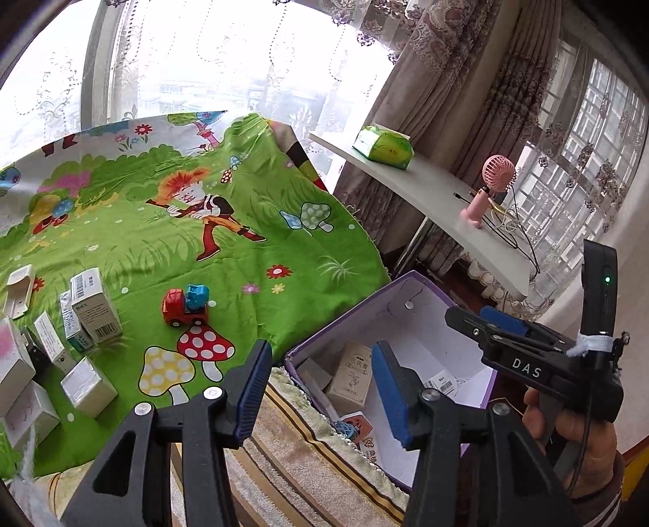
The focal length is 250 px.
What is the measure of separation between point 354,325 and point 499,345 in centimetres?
29.4

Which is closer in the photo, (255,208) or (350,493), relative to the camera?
(350,493)

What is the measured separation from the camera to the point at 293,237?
386 millimetres

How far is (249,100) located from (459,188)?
745 millimetres

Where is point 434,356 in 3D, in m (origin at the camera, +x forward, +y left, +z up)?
(0.455, -0.232, -0.156)

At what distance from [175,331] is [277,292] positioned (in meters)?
0.138

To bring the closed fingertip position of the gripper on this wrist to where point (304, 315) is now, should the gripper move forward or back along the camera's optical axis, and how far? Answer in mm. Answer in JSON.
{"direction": "forward", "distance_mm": 165}

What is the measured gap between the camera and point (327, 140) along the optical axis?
603 millimetres

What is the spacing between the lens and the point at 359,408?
305 millimetres

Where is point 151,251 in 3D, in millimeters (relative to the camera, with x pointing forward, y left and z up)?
(303, 246, 42)

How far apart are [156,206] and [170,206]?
30mm

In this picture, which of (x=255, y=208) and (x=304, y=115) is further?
(x=304, y=115)

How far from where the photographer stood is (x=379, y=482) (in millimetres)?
140

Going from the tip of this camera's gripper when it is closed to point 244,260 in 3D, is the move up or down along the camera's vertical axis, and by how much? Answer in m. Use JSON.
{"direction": "up", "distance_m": 0.063}

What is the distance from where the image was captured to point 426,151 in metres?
0.994

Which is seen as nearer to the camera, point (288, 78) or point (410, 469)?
point (410, 469)

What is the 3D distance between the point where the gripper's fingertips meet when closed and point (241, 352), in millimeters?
153

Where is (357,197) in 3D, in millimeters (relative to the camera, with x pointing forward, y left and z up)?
(1059, -163, 368)

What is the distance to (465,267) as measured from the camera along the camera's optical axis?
5.051 feet

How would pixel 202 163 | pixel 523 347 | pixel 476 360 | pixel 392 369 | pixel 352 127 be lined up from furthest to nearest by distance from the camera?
pixel 352 127 > pixel 202 163 > pixel 476 360 > pixel 523 347 > pixel 392 369

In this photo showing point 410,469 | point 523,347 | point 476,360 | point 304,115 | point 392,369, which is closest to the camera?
point 392,369

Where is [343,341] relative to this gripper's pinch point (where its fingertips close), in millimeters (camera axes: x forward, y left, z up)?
(281, -40, -67)

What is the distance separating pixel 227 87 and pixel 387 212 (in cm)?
96.4

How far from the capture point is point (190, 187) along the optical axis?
42.5 cm

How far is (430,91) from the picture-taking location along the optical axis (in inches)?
27.22

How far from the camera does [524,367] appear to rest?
4.24 inches

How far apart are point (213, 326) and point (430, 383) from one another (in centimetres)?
32.1
